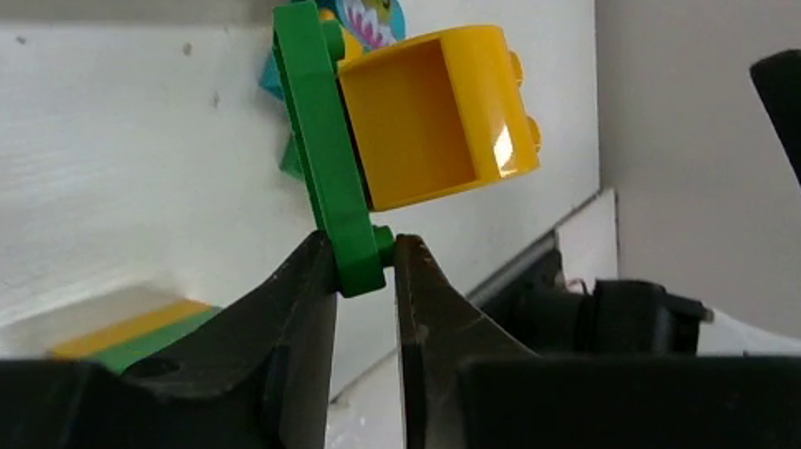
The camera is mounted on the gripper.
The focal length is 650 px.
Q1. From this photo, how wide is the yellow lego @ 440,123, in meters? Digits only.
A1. 0.036

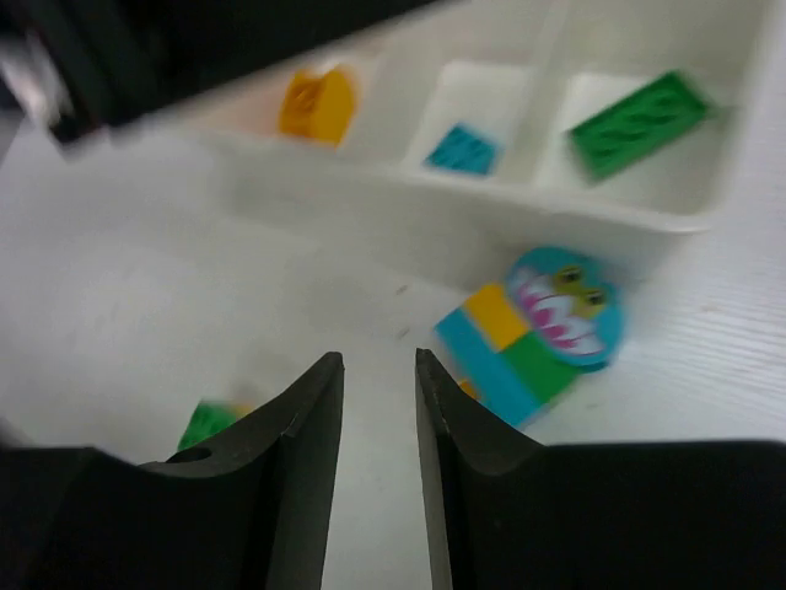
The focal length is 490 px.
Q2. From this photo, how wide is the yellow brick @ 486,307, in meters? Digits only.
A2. 0.018

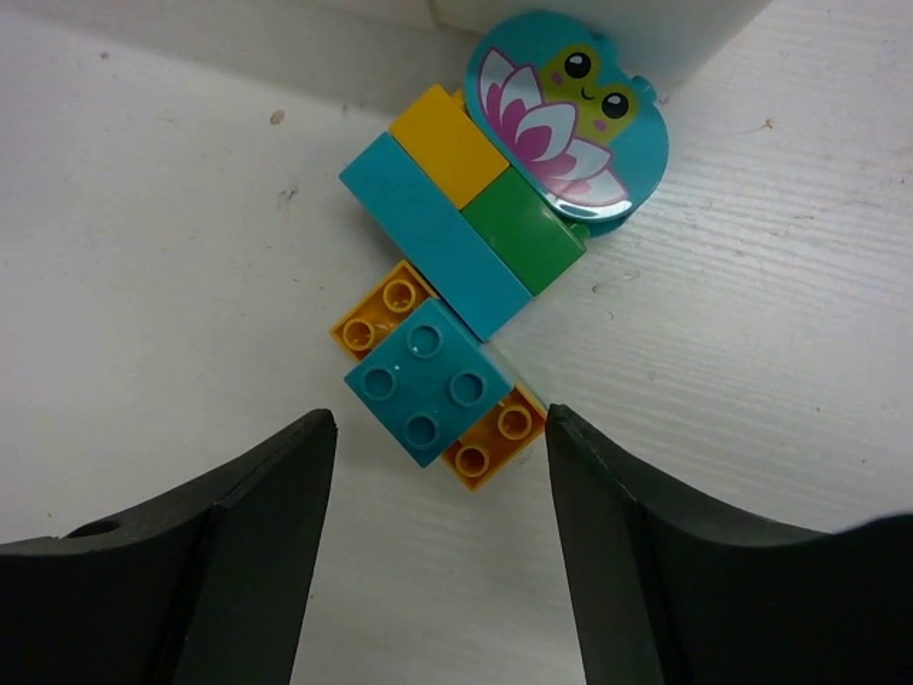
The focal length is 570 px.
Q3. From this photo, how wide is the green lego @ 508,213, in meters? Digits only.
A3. 0.019

